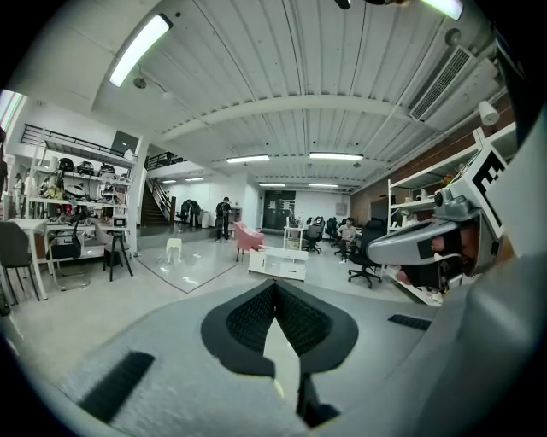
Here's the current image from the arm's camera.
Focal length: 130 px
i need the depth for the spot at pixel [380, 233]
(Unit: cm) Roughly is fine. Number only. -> 209
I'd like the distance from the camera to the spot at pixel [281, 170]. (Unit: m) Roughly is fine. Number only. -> 4.78
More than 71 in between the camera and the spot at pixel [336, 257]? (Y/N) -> Y
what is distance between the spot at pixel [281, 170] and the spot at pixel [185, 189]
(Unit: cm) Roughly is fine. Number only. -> 457
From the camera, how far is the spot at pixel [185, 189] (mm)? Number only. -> 5434
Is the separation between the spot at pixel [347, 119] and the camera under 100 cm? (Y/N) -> N
